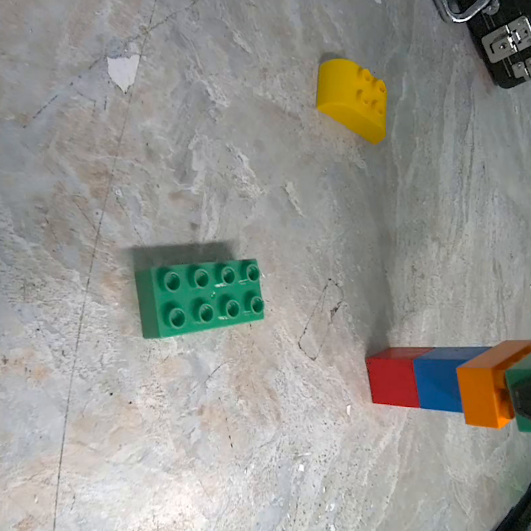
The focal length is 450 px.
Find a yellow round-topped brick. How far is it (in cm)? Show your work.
Location: (352, 100)
Opposite edges: (318, 75), (386, 117)
Apparent span = √((386 - 318)² + (117 - 75)²) = 80 px
Real span ≈ 5.7 cm
Depth = focal length · real span / apparent span = 450 · 5.7 / 80 = 32.1 cm
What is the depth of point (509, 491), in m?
0.450
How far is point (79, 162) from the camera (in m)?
0.212
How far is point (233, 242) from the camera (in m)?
0.263
